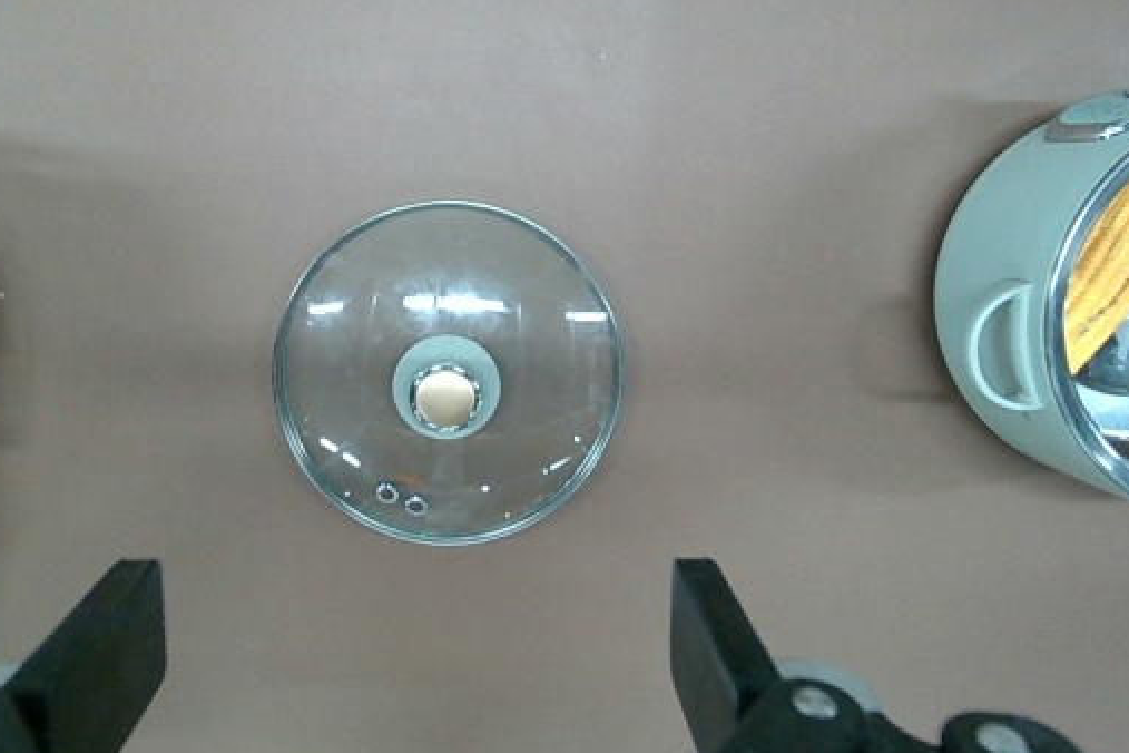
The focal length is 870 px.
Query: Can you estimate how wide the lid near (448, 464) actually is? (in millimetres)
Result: The lid near (448, 464): about 239 mm.
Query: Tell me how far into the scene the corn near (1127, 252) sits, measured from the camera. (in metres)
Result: I'd estimate 0.505 m.
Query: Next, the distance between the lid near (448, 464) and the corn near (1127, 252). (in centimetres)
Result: The distance is about 44.1 cm.
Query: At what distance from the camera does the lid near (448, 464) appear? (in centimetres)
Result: Estimated at 60.3 cm.
